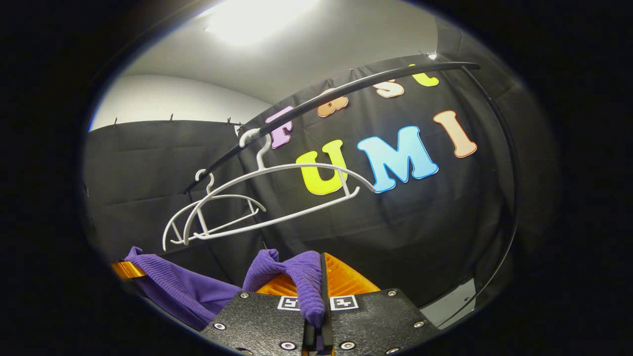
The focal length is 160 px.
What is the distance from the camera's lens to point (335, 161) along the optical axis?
866 millimetres

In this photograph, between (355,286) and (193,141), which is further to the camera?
(193,141)

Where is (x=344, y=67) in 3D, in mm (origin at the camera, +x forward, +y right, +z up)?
(2018, 461, 2201)

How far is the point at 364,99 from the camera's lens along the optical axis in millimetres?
817

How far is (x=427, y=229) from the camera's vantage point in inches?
22.28

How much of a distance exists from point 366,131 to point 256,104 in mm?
2633

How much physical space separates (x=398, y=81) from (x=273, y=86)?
230.6 centimetres

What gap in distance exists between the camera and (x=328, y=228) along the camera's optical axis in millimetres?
793

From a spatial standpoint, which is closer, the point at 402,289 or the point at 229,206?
the point at 402,289

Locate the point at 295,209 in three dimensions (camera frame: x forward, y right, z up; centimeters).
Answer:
(92.4, -13.3, -18.5)

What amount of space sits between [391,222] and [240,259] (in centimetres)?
94.3

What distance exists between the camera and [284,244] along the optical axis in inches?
36.22

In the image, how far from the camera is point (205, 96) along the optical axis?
5.232ft

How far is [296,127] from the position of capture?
103.3cm

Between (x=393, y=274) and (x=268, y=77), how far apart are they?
2985 mm

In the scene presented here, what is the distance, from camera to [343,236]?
2.438 feet

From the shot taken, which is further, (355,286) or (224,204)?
(224,204)
